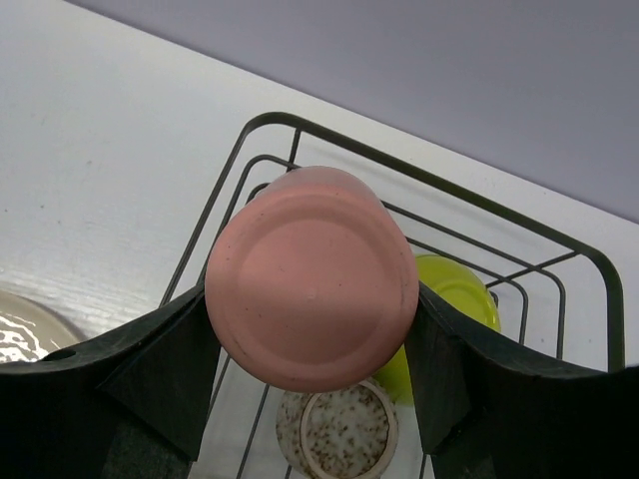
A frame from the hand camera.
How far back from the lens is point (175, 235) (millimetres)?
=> 291 millimetres from the camera.
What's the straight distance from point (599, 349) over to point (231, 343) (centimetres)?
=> Around 39.2 centimetres, point to point.
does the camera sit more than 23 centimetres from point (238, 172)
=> yes
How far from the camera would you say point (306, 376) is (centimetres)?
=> Its depth is about 11.2 centimetres.
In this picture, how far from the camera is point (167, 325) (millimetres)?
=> Close to 95 millimetres.
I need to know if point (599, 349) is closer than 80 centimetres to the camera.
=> yes
